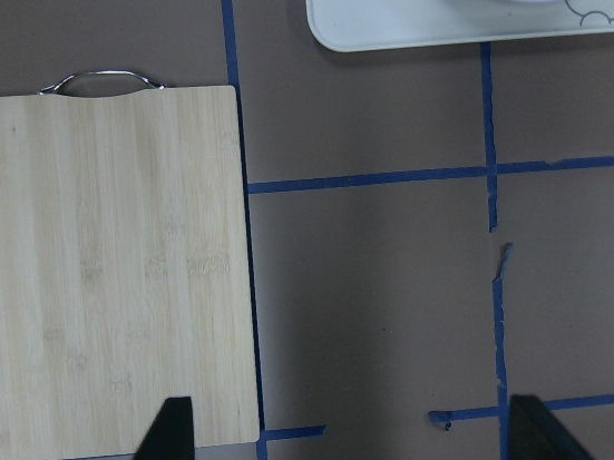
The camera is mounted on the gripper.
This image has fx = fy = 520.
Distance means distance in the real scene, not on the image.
how far apart point (222, 185) and point (607, 306)
Reply in plain English.
The Euclidean distance from point (222, 185) to point (607, 306) measures 39.6 cm.
What is the distance between the camera and point (356, 126)? Reply in plain English.
The camera is separated from point (356, 126) by 48.7 cm.
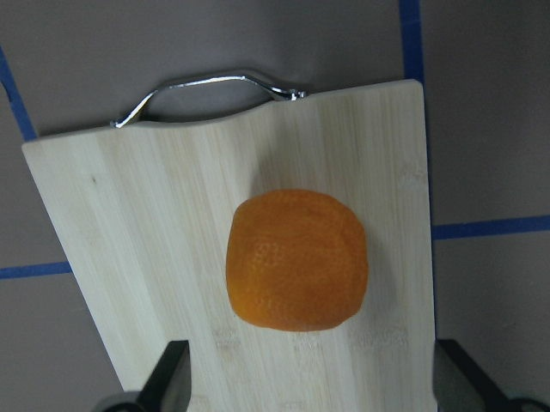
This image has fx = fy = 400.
how far apart point (505, 53) and point (325, 24)
Reply in plain English.
The Euclidean distance from point (505, 53) to point (325, 24) measures 9.1 cm.
What is the distance between the camera and point (430, 88)? Reply in plain English.
The camera is separated from point (430, 88) by 21.0 cm.
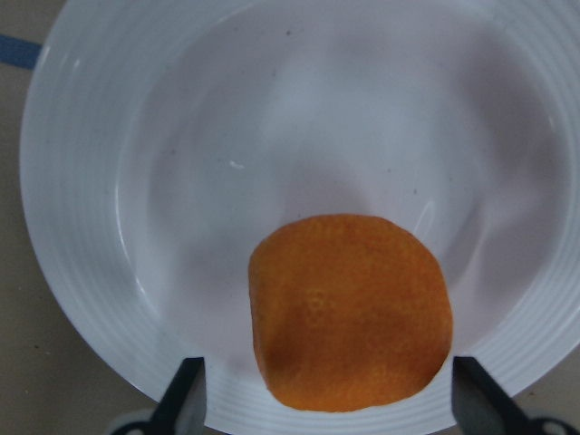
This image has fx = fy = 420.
how far apart point (512, 225) and point (320, 119)
Reply in plain English.
The Euclidean distance from point (512, 225) to point (320, 119) measures 8.9 cm.
What is the distance between the camera and point (512, 225)? Reply in plain English.
The camera is separated from point (512, 225) by 17.0 cm.
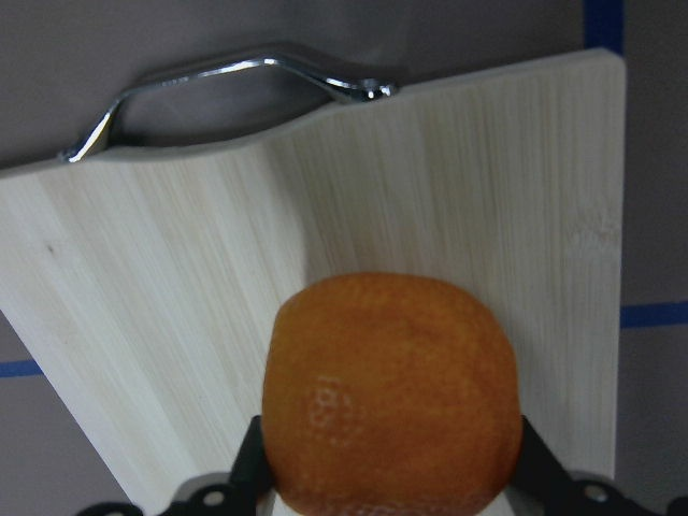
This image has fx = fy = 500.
how far apart point (153, 84) and point (510, 180)
Reply in plain English.
The Euclidean distance from point (153, 84) to point (510, 180) measures 11.6 cm.
What is the distance between the camera and point (510, 180)? Reply in plain English.
The camera is separated from point (510, 180) by 14.8 cm.
